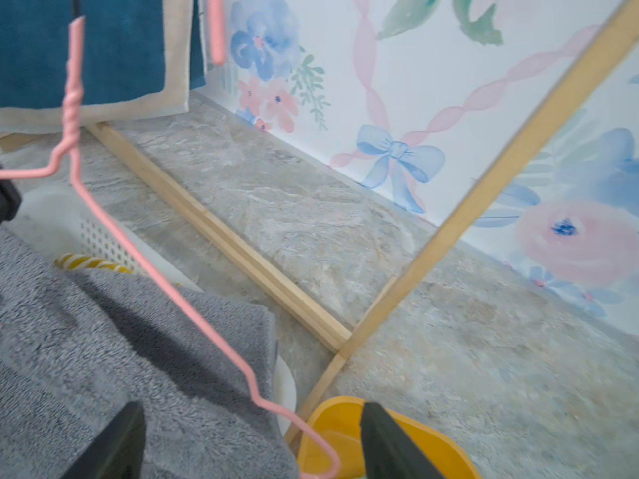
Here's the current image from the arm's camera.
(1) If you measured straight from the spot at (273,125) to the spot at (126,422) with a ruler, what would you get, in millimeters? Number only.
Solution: 662
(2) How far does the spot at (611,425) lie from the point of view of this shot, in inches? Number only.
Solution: 19.5
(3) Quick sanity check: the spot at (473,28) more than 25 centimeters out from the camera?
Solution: yes
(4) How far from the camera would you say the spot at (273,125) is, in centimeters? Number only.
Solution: 67.8
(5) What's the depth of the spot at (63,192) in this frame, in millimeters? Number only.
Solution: 321
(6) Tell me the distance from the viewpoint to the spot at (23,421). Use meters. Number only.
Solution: 0.191
